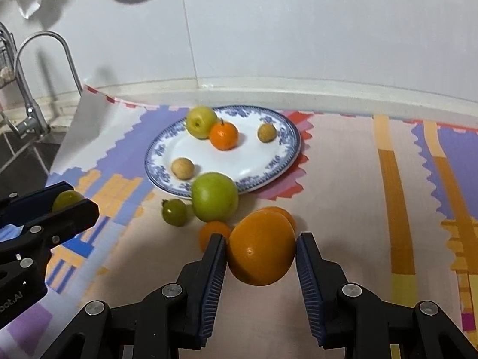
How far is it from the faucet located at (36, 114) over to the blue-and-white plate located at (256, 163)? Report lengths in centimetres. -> That's roughly 63.7 centimetres.
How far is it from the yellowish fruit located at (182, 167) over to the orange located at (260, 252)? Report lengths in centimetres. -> That's roughly 23.1 centimetres.
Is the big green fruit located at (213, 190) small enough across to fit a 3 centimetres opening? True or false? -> False
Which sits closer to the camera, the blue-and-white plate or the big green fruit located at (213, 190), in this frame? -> The big green fruit sits closer.
